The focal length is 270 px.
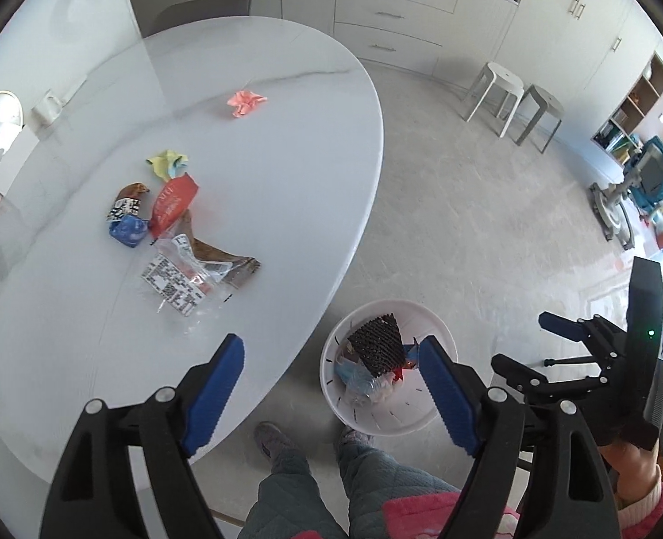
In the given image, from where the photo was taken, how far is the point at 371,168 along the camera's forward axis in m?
0.307

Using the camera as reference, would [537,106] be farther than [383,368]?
Yes

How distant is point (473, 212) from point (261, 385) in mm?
1295

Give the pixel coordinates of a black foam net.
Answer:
(377,345)

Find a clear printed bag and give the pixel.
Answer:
[175,285]

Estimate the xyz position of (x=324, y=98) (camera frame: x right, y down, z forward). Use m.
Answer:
(-0.010, -0.258, 0.354)

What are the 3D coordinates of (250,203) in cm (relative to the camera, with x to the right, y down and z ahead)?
(-8.8, -7.1, 28.1)

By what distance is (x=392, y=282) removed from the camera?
1047 millimetres

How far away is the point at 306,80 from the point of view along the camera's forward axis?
0.372m

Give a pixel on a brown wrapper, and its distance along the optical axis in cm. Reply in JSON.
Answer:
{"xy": [220, 256], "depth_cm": 25.0}

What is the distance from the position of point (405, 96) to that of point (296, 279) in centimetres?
177.5

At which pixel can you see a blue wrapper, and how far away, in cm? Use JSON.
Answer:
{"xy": [128, 230], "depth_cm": 23.6}

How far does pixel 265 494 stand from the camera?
39.8 centimetres

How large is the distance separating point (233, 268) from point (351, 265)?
85.0cm

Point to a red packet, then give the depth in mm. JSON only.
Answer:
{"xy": [173, 201], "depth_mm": 239}

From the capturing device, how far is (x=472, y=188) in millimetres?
1255

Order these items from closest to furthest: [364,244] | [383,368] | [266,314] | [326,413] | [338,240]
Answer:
[266,314], [338,240], [383,368], [326,413], [364,244]

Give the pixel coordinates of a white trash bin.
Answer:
(441,333)

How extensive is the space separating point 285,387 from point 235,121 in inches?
32.98

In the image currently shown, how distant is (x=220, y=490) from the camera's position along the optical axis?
2.366ft

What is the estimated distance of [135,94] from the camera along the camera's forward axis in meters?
0.372

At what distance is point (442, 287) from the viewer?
3.457 ft
